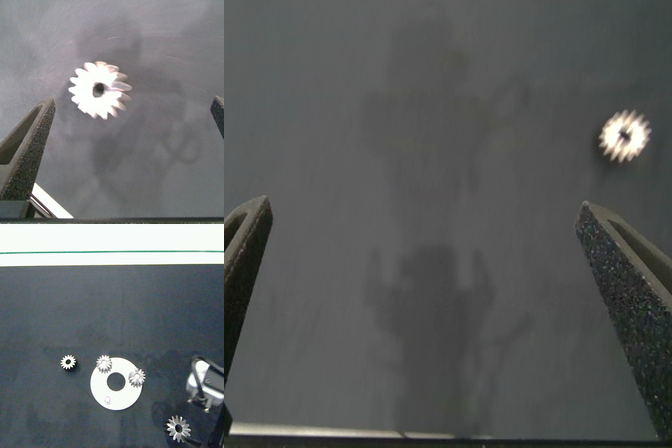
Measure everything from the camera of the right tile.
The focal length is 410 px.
Width of the smaller gear located at (x=623, y=132) please. I need it in inches.
That'd be about 1.9 inches.
What depth does the camera see the smaller gear located at (x=623, y=132) at (inches)?
Roughly 15.3 inches.
